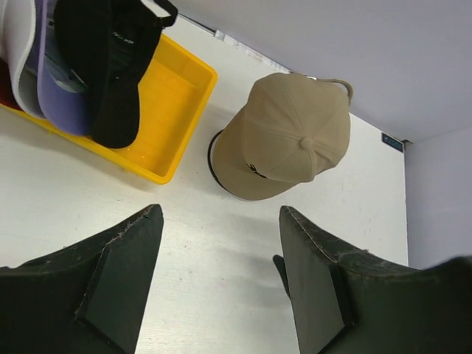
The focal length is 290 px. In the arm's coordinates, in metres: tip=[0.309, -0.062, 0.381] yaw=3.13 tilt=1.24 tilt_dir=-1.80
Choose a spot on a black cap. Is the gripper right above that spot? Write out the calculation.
Black cap: at (107, 37)
Going straight down, the gripper lands at: (108, 247)
Error right in the picture: about -0.055 m
Error up in the picture: about 0.247 m
Picture right, in the arm's axes = (cos(yaw), sin(yaw)) = (cos(3.13), sin(3.13)) = (-1.000, 0.012)
Picture up, in the arm's axes = (-sin(yaw), cos(yaw)) = (-0.012, -1.000)
Move = error right * picture right + error up * picture up = -0.055 * (-1.000, 0.012) + 0.247 * (-0.012, -1.000) = (0.052, -0.248) m
Goal = tip + move = (0.309, -0.062) + (0.052, -0.248) = (0.361, -0.310) m
Length of the move = sqrt(0.052^2 + (-0.248)^2) = 0.253 m
Lined up (within 0.02 m)? 0.253 >= 0.02, so no
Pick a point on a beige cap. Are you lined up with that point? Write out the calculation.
Beige cap: at (287, 136)
Going straight down, the gripper lands at: (108, 247)
Error right in the picture: about 0.179 m
Error up in the picture: about 0.141 m
Picture right, in the arm's axes = (cos(yaw), sin(yaw)) = (cos(3.13), sin(3.13)) = (-1.000, 0.012)
Picture up, in the arm's axes = (-sin(yaw), cos(yaw)) = (-0.012, -1.000)
Move = error right * picture right + error up * picture up = 0.179 * (-1.000, 0.012) + 0.141 * (-0.012, -1.000) = (-0.181, -0.139) m
Goal = tip + move = (0.309, -0.062) + (-0.181, -0.139) = (0.128, -0.201) m
Length of the move = sqrt((-0.181)^2 + (-0.139)^2) = 0.228 m
Lined up (within 0.02 m)? 0.228 >= 0.02, so no
